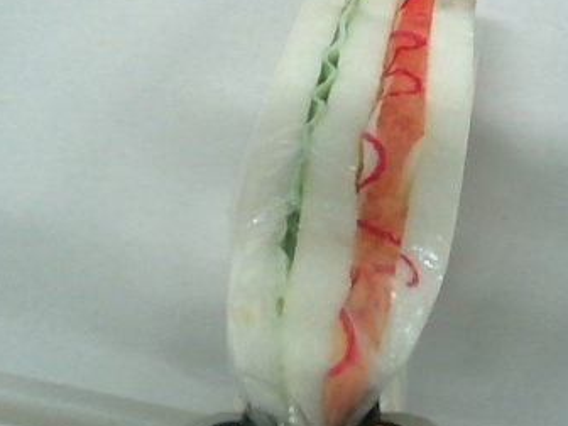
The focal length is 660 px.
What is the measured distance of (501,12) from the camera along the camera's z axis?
0.21 m

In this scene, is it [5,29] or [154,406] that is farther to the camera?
[154,406]

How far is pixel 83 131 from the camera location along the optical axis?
0.814ft

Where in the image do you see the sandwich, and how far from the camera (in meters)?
(355, 208), 0.144 meters

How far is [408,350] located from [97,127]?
158mm

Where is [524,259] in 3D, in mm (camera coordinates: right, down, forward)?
(90, 18, 237)

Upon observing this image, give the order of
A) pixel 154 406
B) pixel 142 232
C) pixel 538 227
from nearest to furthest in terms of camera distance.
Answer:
pixel 538 227, pixel 142 232, pixel 154 406

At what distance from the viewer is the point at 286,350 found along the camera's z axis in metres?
0.13

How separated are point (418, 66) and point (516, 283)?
114 millimetres

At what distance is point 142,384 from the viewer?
0.28 metres

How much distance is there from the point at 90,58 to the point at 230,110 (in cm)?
5.2

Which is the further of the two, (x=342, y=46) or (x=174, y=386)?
(x=174, y=386)

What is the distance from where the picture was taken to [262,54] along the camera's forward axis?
229 millimetres

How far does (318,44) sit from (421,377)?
5.80 inches

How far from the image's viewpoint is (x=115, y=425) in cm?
28.4

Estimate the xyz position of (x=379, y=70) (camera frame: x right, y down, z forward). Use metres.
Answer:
(0.024, -0.036, 0.163)

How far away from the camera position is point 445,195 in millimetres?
144

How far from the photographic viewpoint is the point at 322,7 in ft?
0.60
